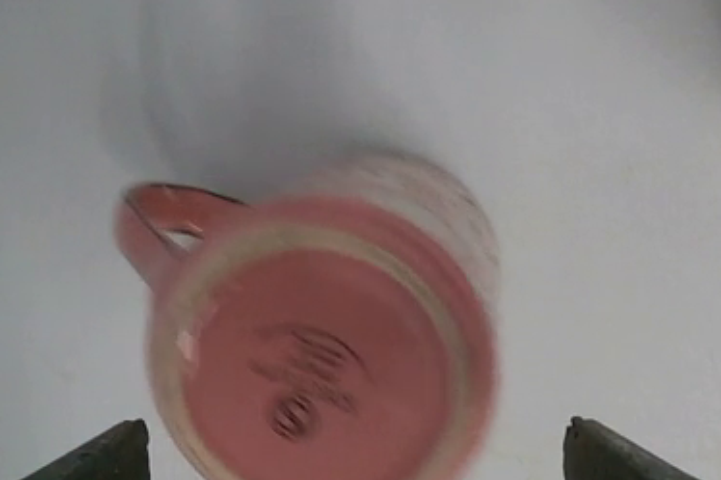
Query: After a horizontal flip of this frame, like a selfie preview, where would the handle appear: left or right?
Result: right
Query: Which way should I push the mug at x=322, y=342 to get it farther from the handle: left or right, from the camera's view?
Result: right
Query: A scanner reads this picture one horizontal line at a time, beginning with the bottom line. Which of the handle or the mug does it reach first?
Result: the mug
